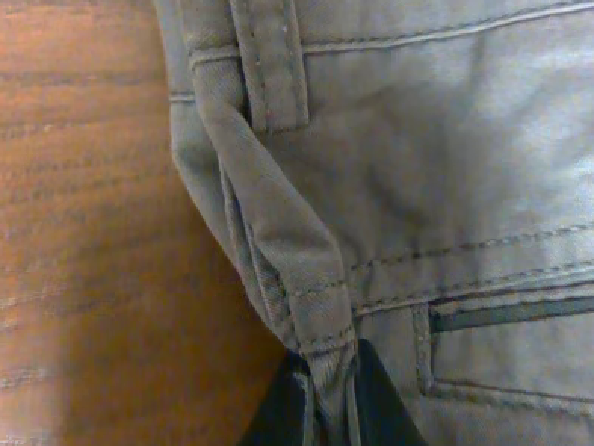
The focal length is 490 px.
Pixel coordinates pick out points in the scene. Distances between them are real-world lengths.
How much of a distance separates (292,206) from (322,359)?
1.18 inches

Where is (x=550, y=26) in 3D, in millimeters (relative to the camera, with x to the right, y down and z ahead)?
(72, -56, 132)

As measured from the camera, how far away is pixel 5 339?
0.309 feet

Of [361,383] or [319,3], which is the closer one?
[361,383]

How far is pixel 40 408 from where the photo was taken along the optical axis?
0.309 ft

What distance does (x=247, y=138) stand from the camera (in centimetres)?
10.2

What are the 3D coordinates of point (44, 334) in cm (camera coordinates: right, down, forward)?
(-4.7, 2.1, 9.6)

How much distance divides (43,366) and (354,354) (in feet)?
0.190

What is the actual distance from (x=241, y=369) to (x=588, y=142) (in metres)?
0.109

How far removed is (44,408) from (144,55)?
0.237 ft

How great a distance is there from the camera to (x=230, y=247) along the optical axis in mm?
101

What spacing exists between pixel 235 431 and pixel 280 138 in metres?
0.062

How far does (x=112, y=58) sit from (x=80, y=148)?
0.81 inches

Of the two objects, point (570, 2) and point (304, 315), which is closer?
point (304, 315)

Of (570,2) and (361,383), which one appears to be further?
(570,2)

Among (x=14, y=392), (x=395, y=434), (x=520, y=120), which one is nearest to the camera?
(x=395, y=434)

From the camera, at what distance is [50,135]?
10.0 cm

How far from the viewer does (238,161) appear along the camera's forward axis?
10.0cm

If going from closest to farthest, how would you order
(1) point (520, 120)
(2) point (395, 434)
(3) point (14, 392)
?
(2) point (395, 434)
(3) point (14, 392)
(1) point (520, 120)

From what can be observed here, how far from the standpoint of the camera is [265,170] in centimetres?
10.0

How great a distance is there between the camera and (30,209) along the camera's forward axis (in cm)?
9.7

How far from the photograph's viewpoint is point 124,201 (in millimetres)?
101

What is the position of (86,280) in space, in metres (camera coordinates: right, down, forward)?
(-0.041, 0.011, 0.098)
